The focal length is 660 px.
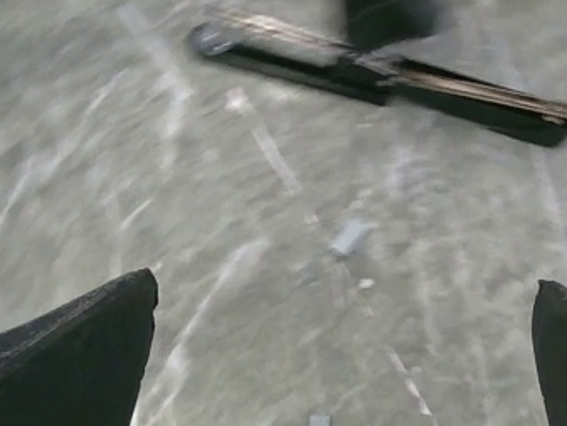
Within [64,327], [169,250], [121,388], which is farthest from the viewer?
[169,250]

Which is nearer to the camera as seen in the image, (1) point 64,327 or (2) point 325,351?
(1) point 64,327

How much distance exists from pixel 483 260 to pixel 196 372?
19.2cm

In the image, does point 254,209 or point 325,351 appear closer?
point 325,351

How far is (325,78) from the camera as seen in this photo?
479mm

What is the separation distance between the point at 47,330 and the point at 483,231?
0.361 metres

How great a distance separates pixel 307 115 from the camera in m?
0.470

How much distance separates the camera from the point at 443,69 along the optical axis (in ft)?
1.504

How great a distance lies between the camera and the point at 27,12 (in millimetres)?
507

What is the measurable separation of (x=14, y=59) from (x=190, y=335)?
24.2 centimetres

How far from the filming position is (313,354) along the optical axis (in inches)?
15.22

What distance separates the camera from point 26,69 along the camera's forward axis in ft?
1.579

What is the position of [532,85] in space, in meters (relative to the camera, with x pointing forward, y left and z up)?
(0.493, -0.194, 0.100)

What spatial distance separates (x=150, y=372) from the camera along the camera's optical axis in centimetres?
38.0

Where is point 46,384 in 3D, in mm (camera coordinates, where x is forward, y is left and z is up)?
(104, 35, -26)

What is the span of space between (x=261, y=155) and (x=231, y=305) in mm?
109

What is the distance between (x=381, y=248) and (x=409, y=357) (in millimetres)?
73

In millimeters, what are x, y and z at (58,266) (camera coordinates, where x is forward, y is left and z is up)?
(410, 132, -32)

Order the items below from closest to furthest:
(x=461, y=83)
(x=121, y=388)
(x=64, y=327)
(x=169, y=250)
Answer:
1. (x=64, y=327)
2. (x=121, y=388)
3. (x=169, y=250)
4. (x=461, y=83)

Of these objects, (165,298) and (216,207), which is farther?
(216,207)

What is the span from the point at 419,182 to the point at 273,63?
0.458 feet

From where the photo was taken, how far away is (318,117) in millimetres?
471

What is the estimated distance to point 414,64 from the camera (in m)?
0.462
